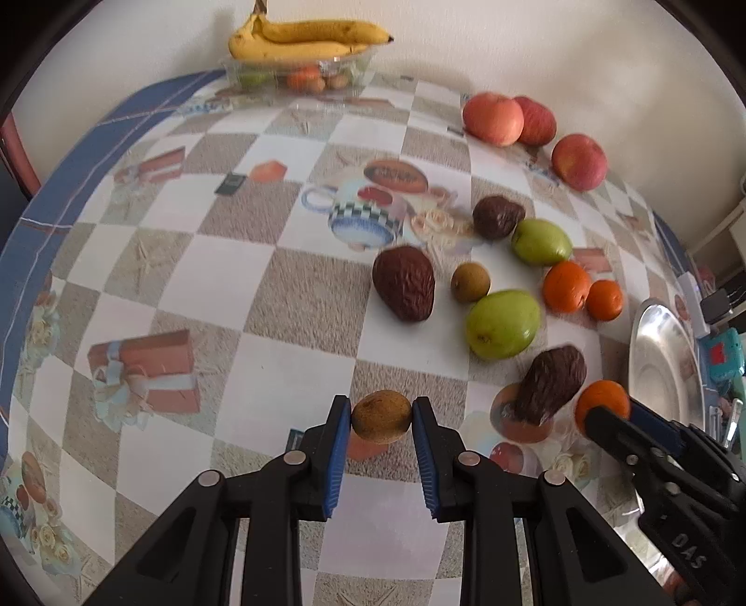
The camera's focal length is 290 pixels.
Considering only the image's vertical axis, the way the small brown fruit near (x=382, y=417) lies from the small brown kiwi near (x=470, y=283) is down.
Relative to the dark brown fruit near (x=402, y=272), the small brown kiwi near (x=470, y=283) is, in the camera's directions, 1.6 inches right, 0.1 inches down and 0.5 inches forward.
